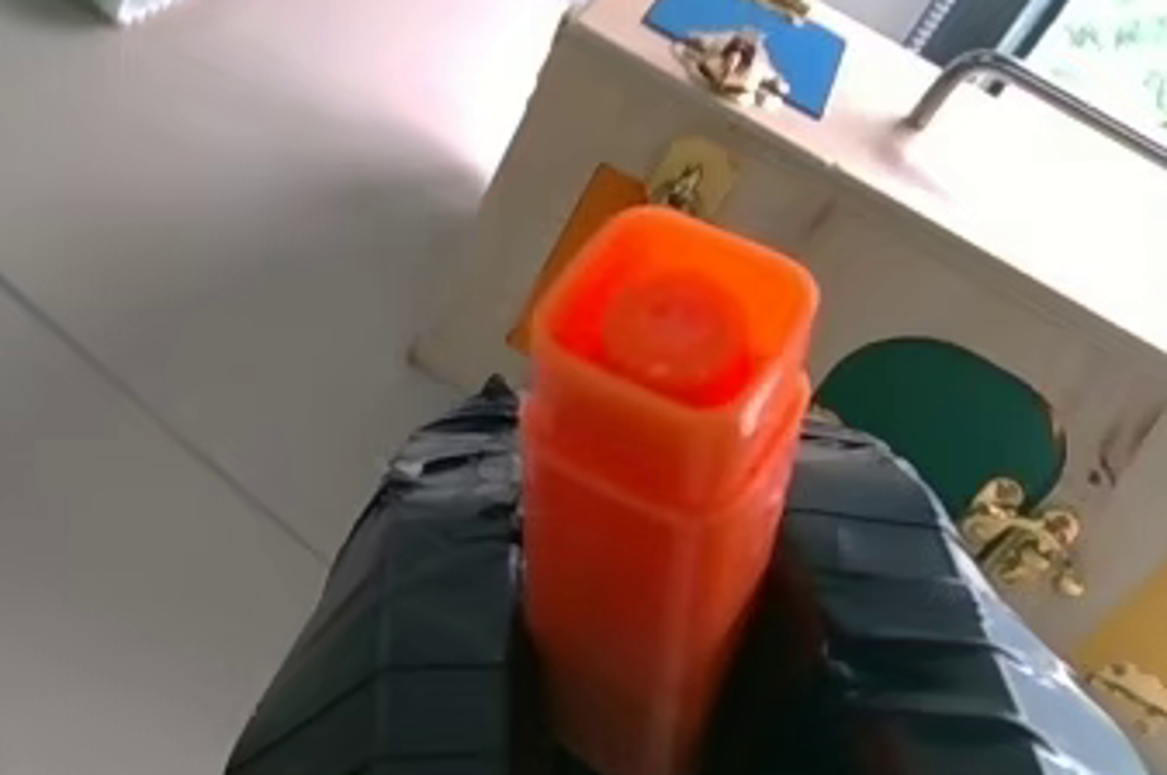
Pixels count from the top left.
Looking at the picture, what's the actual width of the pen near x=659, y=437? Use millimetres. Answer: approx. 13 mm
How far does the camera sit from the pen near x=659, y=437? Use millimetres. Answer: approx. 61 mm
